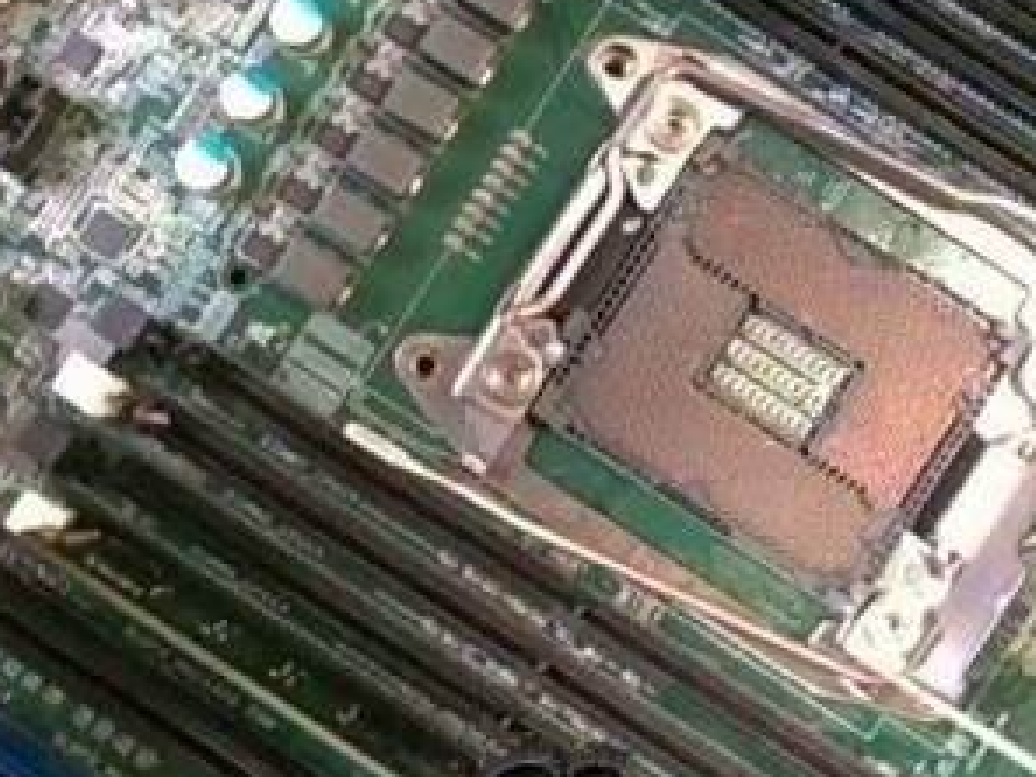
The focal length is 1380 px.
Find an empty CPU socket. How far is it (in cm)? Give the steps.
Pixel: (792, 362)
Opposite edges: (624, 280), (940, 473)
Apparent size = √((940 − 624)² + (473 − 280)²) = 370 px
True size ≈ 5.7 cm
Distance from the camera = focal length × true size / apparent size = 1380 × 5.7 / 370 = 21.3 cm
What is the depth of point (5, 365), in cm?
21.8
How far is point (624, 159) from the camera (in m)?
0.215
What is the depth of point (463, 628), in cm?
21.0
